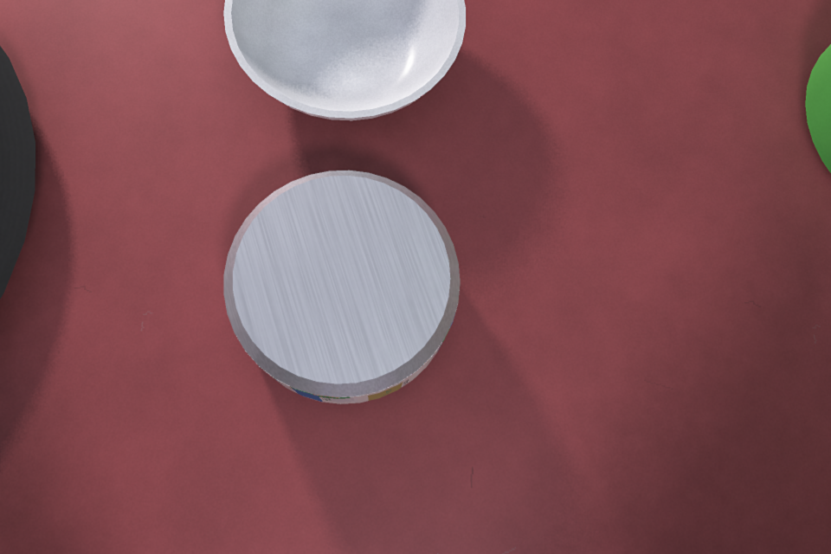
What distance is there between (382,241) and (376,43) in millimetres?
110

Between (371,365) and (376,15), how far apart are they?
16.8cm

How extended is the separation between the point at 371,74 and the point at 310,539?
19.4 cm

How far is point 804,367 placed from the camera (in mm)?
269

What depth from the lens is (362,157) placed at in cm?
28.3

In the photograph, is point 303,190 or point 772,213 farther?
point 772,213

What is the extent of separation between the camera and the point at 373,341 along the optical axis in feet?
0.741

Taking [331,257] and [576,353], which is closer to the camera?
[331,257]

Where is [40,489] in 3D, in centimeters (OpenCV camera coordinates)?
(-13.8, 7.8, 23.9)

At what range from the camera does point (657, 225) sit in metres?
0.282

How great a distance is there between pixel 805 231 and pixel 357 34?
0.217 metres

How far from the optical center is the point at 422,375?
0.259m

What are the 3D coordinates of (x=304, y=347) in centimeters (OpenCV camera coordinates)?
(-3.8, 2.4, 22.4)

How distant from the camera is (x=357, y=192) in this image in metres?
0.241

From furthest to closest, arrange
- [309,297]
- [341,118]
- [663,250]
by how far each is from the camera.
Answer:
[663,250] → [341,118] → [309,297]

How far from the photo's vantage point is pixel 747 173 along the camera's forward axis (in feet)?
0.957

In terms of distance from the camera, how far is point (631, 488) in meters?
0.251
